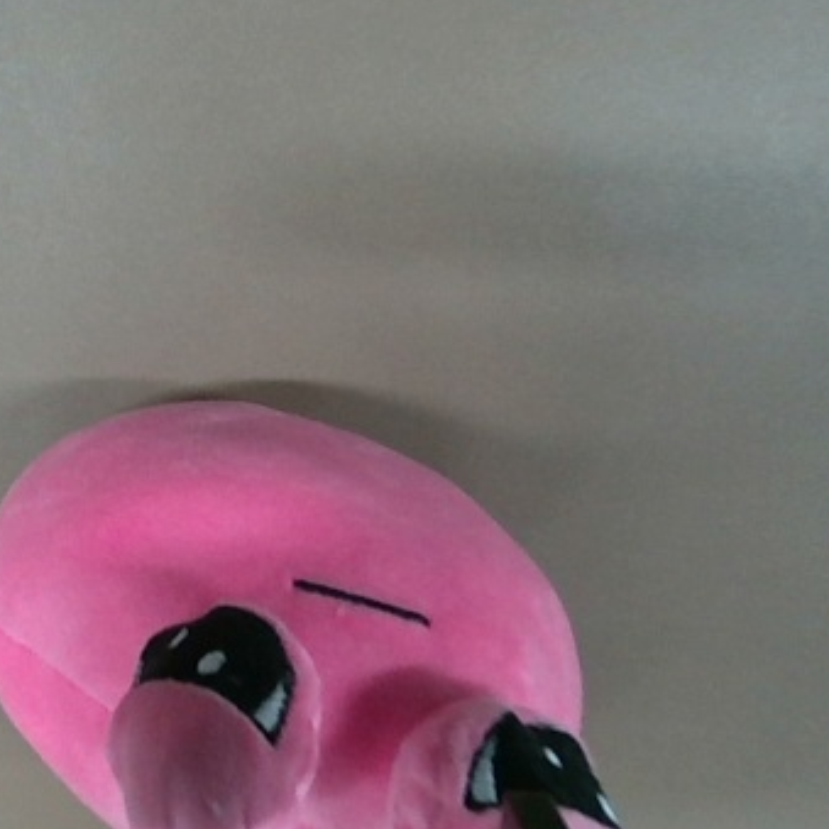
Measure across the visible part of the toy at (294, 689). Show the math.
True span ≈ 14.6 cm
Endpoints: (68, 786), (545, 583)
Apparent span = √((545 - 68)² + (786 - 583)²) = 518 px
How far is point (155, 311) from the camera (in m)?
0.330
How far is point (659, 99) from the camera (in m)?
0.313
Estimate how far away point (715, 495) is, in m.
0.363
